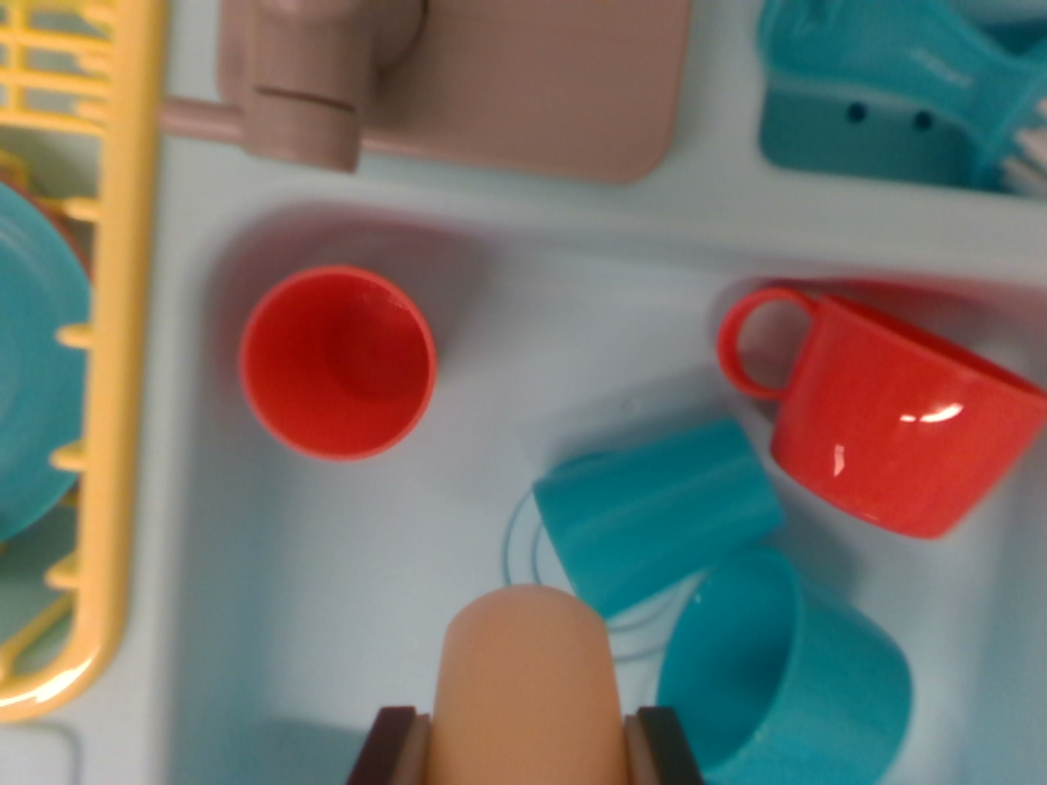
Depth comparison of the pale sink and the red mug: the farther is the pale sink.
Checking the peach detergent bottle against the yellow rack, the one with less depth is the peach detergent bottle.
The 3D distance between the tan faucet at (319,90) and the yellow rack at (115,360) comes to 3.1 in.
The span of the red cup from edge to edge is 1.6 in.
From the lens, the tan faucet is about 5.7 in away.
